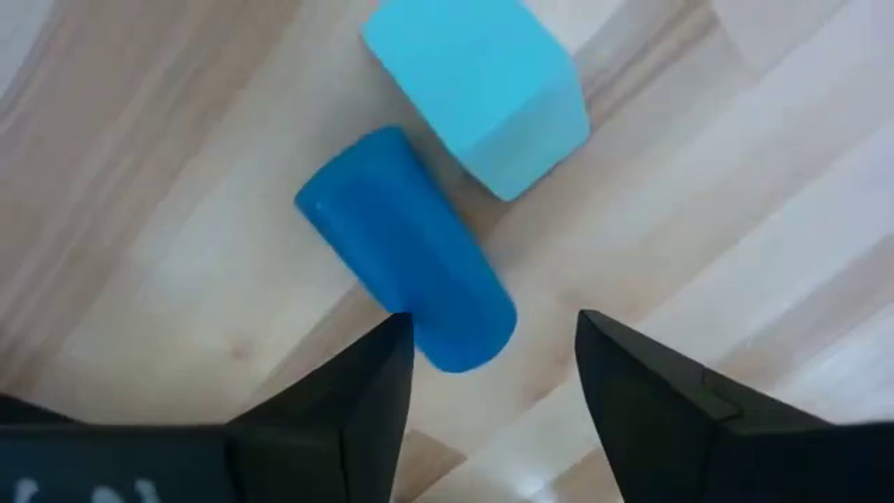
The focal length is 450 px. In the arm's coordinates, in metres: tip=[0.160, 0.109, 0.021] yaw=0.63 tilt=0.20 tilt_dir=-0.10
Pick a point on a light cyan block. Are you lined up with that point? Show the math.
Light cyan block: at (479, 64)
Spot straight below the gripper: (489, 310)
Error right in the image: about -0.003 m
Error up in the image: about 0.058 m
Image right, in the arm's axes = (cos(yaw), sin(yaw)) = (cos(0.63), sin(0.63)) = (0.808, 0.589)
Image up, in the arm's axes = (-sin(yaw), cos(yaw)) = (-0.589, 0.808)
Move = error right * image right + error up * image up = -0.003 * (0.808, 0.589) + 0.058 * (-0.589, 0.808) = (-0.037, 0.045) m
Target = tip + move = (0.160, 0.109) + (-0.037, 0.045) = (0.123, 0.154) m
Distance to move = sqrt((-0.037)^2 + 0.045^2) = 0.058 m
Lined up (within 0.02 m)? 0.058 >= 0.02, so no
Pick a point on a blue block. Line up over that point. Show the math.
Blue block: at (370, 201)
Spot straight below the gripper: (489, 310)
Error right in the image: about -0.028 m
Error up in the image: about 0.030 m
Image right, in the arm's axes = (cos(yaw), sin(yaw)) = (cos(0.63), sin(0.63)) = (0.808, 0.589)
Image up, in the arm's axes = (-sin(yaw), cos(yaw)) = (-0.589, 0.808)
Move = error right * image right + error up * image up = -0.028 * (0.808, 0.589) + 0.030 * (-0.589, 0.808) = (-0.040, 0.008) m
Target = tip + move = (0.160, 0.109) + (-0.040, 0.008) = (0.120, 0.117) m
Distance to move = sqrt((-0.040)^2 + 0.008^2) = 0.041 m
Already lined up (within 0.02 m)? 0.041 >= 0.02, so no
